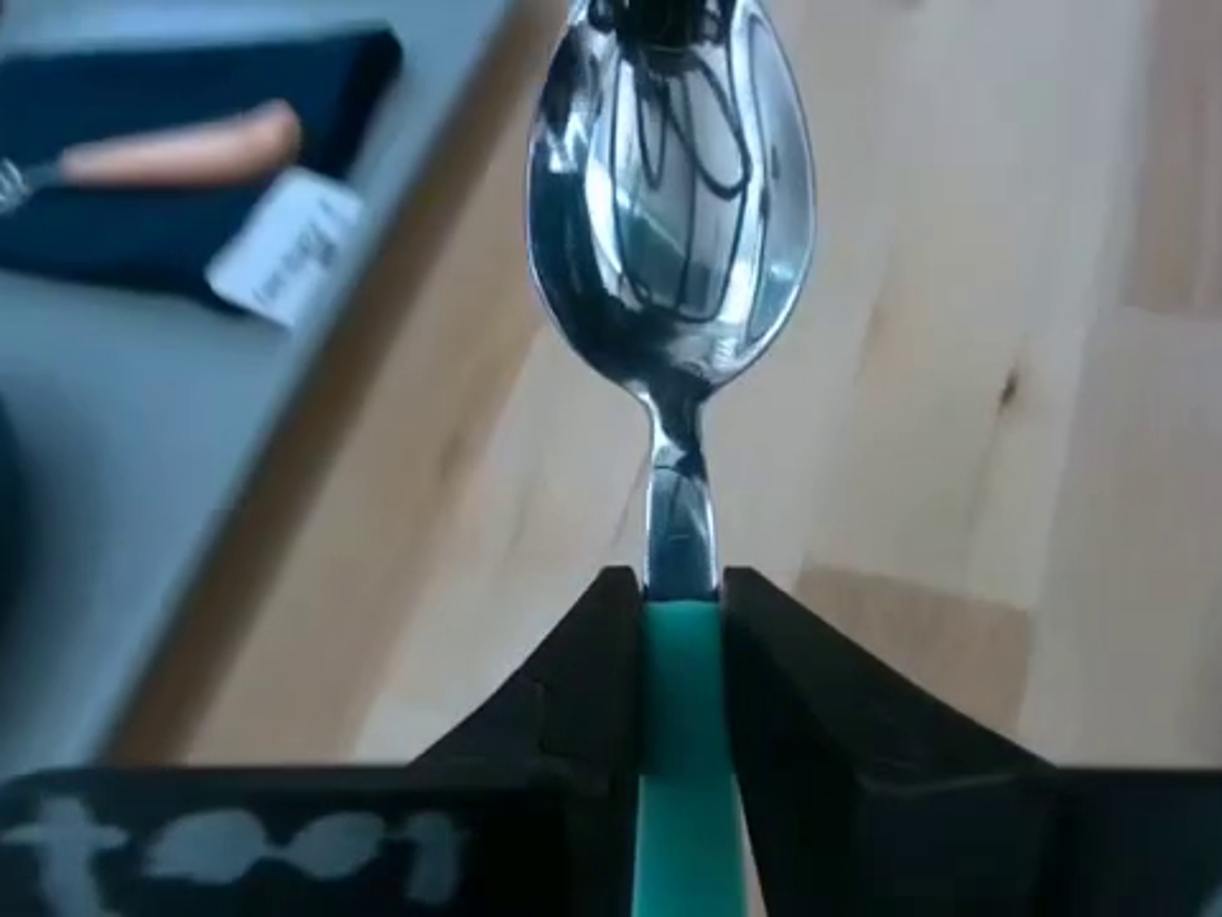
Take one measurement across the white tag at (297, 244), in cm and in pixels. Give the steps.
Physical span: about 5.0 cm
Edges: (247, 308), (344, 186)
Span in pixels = sqrt((344 - 247)^2 + (308 - 186)^2) = 156 px
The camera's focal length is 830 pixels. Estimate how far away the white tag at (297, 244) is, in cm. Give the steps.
Distance = focal length * physical span / span in pixels = 830 * 5.0 / 156 = 26.6 cm
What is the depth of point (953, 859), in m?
0.049
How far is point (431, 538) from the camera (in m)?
0.211
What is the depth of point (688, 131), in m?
0.104
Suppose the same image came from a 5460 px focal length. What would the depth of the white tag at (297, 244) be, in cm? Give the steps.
Distance = focal length * physical span / span in pixels = 5460 * 5.0 / 156 = 175.0 cm
